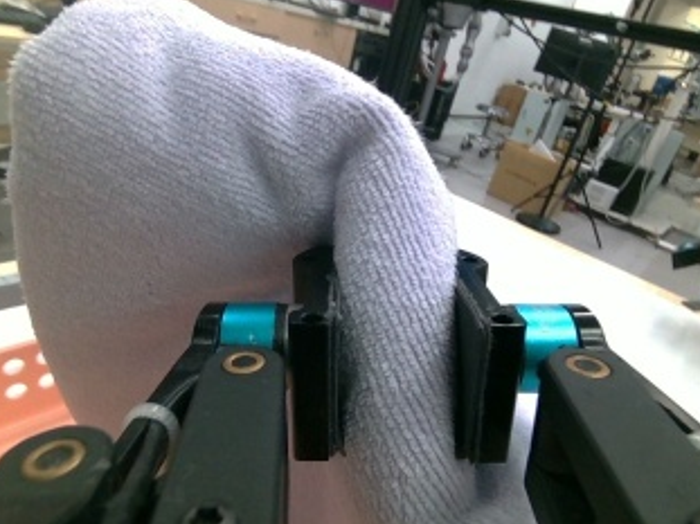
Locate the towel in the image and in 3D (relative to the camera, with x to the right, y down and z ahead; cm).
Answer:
(199, 219), at (-2.8, -0.8, 9.1)

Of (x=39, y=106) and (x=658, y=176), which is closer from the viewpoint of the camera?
(x=39, y=106)

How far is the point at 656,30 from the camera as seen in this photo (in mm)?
1057

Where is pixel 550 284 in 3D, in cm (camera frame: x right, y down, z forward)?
(24.3, 2.7, 59.8)

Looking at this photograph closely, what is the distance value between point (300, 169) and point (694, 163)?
5.52 m

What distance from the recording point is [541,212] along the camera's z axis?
299.5 cm

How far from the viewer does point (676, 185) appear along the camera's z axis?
4.46 m

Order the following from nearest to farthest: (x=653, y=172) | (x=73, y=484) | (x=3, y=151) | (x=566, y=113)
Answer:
(x=73, y=484)
(x=3, y=151)
(x=653, y=172)
(x=566, y=113)

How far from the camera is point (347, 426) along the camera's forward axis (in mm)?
80

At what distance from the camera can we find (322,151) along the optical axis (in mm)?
88

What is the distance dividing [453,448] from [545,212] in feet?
10.43

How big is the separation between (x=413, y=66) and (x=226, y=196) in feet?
5.11

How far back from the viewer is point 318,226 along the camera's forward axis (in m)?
0.09

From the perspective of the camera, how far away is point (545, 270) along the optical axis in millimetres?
634

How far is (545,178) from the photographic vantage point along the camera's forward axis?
2.99 m

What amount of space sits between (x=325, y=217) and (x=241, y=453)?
0.160 ft

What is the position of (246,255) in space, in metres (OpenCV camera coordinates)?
(-0.020, -0.001, 0.094)

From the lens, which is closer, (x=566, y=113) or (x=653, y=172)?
(x=653, y=172)
